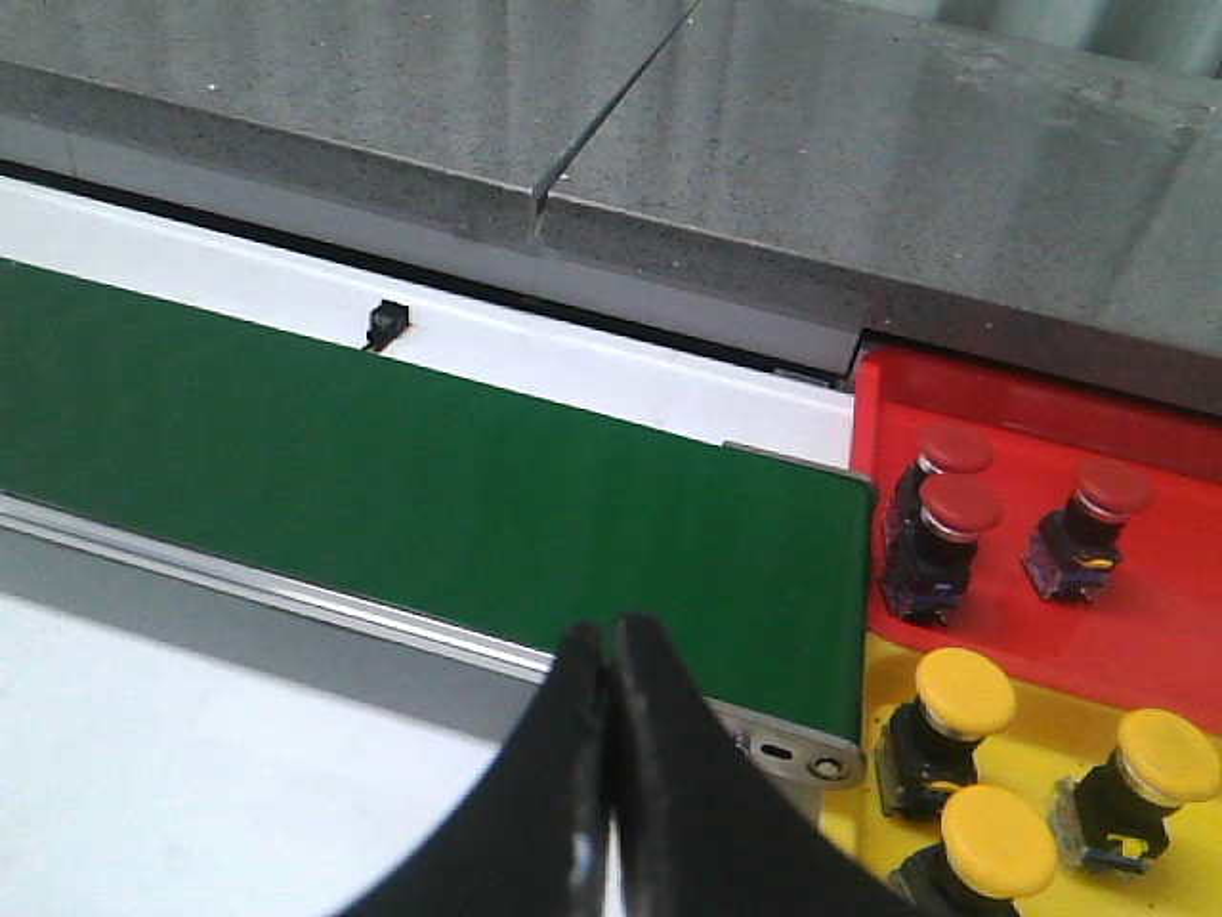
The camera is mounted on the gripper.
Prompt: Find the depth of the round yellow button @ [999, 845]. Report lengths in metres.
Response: 0.32

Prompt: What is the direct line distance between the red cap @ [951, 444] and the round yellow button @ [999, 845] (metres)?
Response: 0.21

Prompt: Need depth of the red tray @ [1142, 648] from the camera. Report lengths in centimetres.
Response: 49

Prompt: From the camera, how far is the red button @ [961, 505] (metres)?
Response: 0.44

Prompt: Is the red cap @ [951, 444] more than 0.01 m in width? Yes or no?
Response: Yes.

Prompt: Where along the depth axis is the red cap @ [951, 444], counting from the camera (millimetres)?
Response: 477

